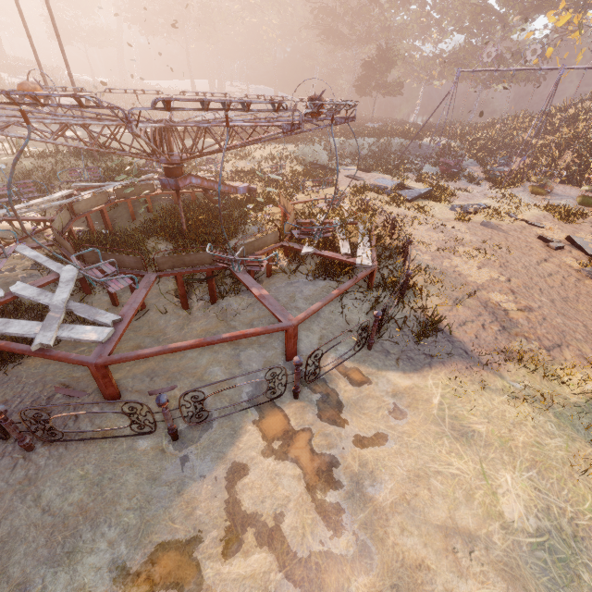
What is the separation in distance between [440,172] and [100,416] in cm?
2562

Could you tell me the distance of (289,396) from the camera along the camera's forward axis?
5.18 metres

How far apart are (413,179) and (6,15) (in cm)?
8631

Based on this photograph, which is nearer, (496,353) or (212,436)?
(212,436)

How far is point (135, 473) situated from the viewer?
4074 millimetres

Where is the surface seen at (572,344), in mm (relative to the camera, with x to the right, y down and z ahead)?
(5972, 1050, 6402)

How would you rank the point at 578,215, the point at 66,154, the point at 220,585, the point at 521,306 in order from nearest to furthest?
the point at 220,585 → the point at 521,306 → the point at 578,215 → the point at 66,154

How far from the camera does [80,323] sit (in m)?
6.70

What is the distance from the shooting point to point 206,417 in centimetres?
452

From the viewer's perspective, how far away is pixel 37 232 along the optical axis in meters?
10.7

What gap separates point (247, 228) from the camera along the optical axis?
1087 centimetres

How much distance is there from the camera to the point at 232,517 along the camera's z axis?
3703 millimetres

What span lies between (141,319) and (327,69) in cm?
8486

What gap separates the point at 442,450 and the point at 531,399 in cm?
202

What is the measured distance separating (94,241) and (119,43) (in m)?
67.4

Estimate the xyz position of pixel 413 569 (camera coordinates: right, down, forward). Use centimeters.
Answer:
(130, 302, 327)

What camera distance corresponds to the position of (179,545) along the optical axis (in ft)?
11.3

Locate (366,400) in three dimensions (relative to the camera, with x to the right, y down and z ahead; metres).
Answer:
(1.24, 1.83, 5.17)

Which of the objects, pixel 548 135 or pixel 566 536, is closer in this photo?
pixel 566 536

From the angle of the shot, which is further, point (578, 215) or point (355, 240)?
point (578, 215)

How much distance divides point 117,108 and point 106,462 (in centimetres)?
470

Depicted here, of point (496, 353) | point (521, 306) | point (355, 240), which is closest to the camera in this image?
point (496, 353)

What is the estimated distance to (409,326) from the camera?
6.66 meters
